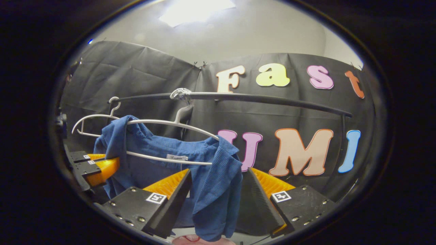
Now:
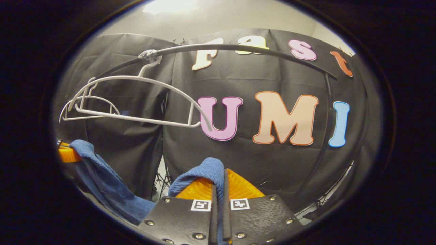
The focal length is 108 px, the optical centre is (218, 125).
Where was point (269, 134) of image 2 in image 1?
[285, 167]
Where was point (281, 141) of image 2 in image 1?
[295, 173]
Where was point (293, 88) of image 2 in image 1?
[310, 123]
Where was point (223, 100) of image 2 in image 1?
[243, 135]
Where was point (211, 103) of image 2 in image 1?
[231, 137]
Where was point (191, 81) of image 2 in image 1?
[213, 112]
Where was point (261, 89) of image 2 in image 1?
[280, 126]
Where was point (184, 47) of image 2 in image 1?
[219, 96]
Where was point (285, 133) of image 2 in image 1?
[300, 166]
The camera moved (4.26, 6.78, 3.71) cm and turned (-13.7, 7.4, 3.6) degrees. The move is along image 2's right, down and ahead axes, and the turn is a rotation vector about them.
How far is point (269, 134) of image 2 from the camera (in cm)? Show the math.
In image 1: (285, 167)
Lens distortion: too large to triangulate
Estimated depth: about 51.3 cm
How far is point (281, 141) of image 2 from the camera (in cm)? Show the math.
In image 1: (295, 173)
Lens distortion: too large to triangulate
Estimated depth: about 49.2 cm
